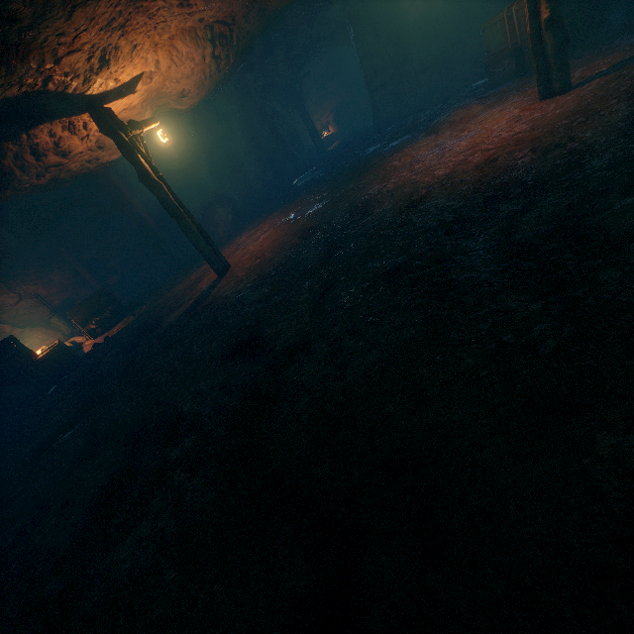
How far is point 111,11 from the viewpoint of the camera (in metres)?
5.52

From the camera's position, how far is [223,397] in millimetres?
4109

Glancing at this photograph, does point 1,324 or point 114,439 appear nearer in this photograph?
point 114,439

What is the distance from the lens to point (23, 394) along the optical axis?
9164 mm

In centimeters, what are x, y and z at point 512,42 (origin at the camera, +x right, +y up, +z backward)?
(545, 766, -884)

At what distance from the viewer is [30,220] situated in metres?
12.0

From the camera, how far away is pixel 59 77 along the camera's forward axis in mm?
5711

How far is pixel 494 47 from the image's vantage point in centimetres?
930

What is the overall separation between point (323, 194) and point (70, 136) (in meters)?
6.98

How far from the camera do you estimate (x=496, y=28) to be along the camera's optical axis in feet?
29.4

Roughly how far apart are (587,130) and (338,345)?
5.03 m

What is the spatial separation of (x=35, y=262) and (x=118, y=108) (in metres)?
8.25

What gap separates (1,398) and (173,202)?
7.36m

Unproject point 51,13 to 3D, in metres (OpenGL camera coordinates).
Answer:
(-3.49, 3.99, -4.16)

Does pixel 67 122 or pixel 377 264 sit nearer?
pixel 377 264

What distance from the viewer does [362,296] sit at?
4.30 metres

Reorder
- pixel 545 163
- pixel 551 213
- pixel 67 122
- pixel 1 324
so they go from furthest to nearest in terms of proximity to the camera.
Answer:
pixel 1 324 → pixel 67 122 → pixel 545 163 → pixel 551 213

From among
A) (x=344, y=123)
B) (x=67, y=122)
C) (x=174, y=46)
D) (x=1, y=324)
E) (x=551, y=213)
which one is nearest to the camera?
(x=551, y=213)

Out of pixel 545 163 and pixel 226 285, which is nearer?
pixel 545 163

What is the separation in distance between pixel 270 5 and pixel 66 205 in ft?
33.0

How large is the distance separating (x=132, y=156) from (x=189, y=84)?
405cm

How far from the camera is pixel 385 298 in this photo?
13.0 feet

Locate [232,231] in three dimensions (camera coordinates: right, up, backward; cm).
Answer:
(-372, 377, -1394)
